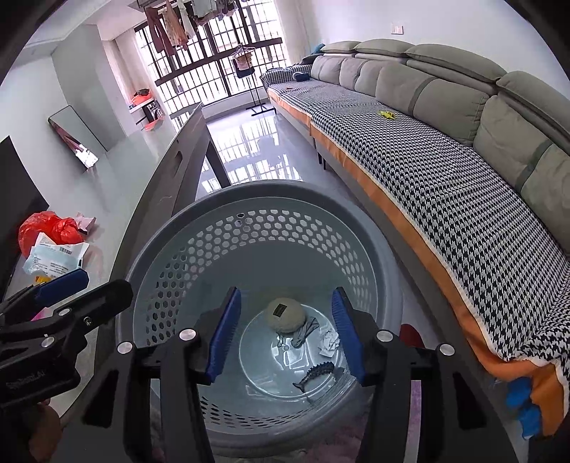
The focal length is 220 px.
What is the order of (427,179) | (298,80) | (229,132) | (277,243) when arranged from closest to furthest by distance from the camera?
(277,243), (427,179), (298,80), (229,132)

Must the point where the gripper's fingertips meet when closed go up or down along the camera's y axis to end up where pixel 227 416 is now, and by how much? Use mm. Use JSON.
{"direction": "down", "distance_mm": 126}

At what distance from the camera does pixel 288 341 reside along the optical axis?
37.2cm

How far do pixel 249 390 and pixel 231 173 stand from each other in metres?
1.75

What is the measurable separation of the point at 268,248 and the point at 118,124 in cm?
254.4

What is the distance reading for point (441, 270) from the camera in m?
0.47

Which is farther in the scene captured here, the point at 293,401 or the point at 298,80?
the point at 298,80

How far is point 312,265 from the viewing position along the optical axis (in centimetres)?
28.7

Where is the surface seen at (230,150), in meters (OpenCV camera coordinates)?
(-0.595, -0.990, 2.127)

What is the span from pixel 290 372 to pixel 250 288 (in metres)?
0.16

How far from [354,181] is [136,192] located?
86.4cm

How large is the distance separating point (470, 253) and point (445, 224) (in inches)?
4.16

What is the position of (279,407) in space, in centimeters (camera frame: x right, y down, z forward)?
(-1.3, 27.2, 29.0)

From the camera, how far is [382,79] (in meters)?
1.02

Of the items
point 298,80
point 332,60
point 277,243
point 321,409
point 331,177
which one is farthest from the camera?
point 298,80

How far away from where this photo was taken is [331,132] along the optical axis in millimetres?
937

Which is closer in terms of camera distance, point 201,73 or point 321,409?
point 321,409

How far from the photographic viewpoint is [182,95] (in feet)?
9.40

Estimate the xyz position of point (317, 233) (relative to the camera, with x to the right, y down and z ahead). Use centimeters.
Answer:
(3.5, -1.1, 24.9)

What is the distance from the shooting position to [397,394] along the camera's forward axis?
0.05 m

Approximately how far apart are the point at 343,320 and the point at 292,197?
0.16 metres

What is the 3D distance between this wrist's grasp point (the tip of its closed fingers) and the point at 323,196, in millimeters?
118

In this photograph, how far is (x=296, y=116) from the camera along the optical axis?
4.569 feet

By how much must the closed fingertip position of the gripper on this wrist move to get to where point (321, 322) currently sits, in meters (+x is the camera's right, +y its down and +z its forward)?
(0.061, 0.106, 0.248)

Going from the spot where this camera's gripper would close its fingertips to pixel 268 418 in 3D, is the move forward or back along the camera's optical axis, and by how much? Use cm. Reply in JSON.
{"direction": "forward", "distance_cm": 3.1}

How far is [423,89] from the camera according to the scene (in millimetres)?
796
